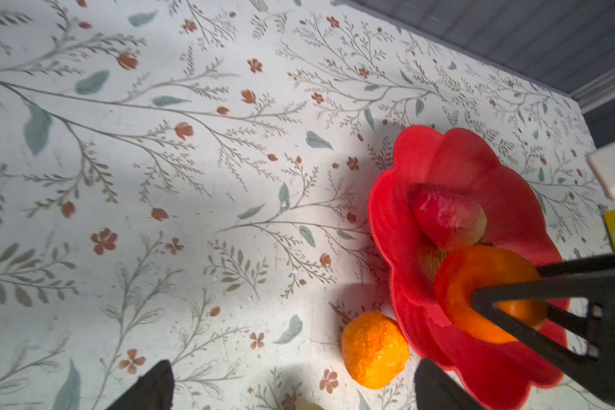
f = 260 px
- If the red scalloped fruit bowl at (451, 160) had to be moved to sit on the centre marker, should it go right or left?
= left
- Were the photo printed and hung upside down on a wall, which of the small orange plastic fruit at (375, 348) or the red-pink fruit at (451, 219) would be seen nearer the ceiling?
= the small orange plastic fruit
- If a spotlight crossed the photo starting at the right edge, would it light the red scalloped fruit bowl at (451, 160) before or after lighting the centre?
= before
